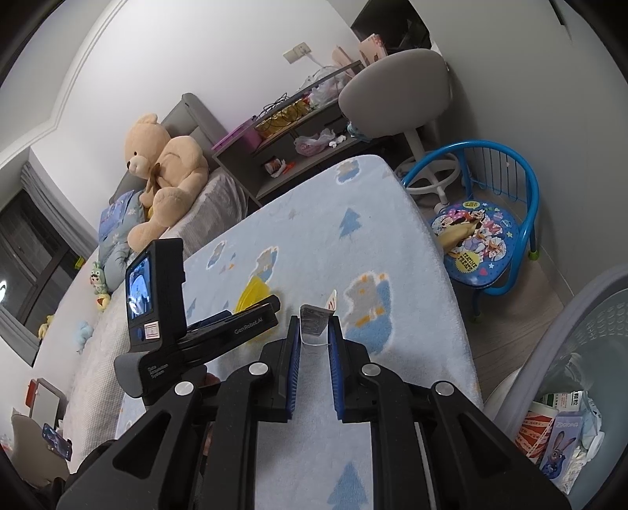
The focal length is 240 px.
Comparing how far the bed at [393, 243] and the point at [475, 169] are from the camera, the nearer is the bed at [393, 243].
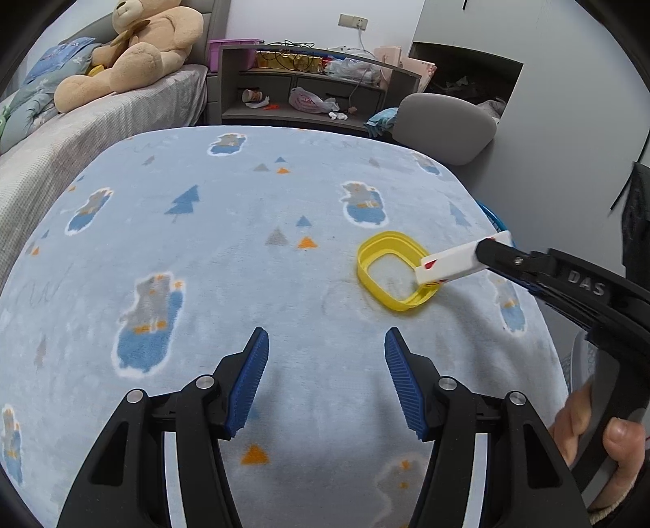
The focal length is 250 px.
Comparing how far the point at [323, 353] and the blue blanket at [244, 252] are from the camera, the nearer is the point at [323, 353].
